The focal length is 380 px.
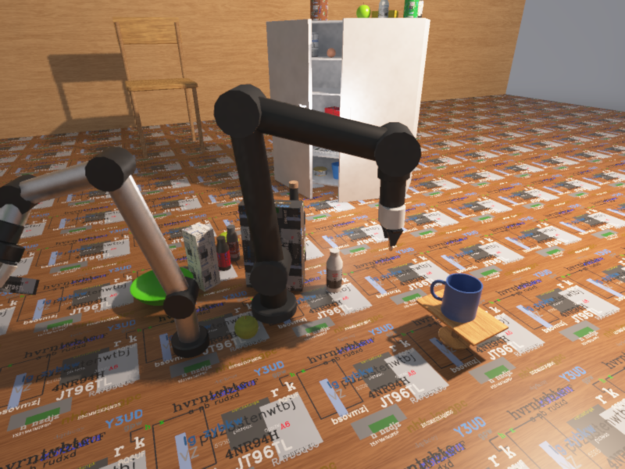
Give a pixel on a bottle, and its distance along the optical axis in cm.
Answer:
(223, 254), 131.5 cm

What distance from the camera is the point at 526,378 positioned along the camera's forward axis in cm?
91.8

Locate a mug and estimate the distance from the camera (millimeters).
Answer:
(457, 300), 943 millimeters

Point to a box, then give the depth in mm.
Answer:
(201, 255), 1184 mm

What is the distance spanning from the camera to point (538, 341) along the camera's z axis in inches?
40.43

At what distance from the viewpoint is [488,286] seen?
125.4 cm

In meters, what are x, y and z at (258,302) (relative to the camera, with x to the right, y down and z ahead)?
(-0.161, 0.202, 1.129)

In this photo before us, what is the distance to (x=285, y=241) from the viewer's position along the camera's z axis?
115.8 cm

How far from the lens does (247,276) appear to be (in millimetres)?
1238

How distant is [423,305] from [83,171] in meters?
0.868

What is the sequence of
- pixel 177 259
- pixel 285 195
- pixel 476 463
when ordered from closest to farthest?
pixel 476 463 < pixel 177 259 < pixel 285 195

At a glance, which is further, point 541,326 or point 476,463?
point 541,326

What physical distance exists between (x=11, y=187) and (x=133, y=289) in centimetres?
44.3

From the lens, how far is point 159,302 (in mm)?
1125

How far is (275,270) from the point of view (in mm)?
1021

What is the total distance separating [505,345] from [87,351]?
110.8cm

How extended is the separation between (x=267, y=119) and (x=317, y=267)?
2.110 ft

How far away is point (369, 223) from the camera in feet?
5.492

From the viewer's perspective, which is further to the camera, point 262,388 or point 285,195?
point 285,195

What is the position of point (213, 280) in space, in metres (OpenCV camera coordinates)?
(-0.325, 0.150, 1.253)
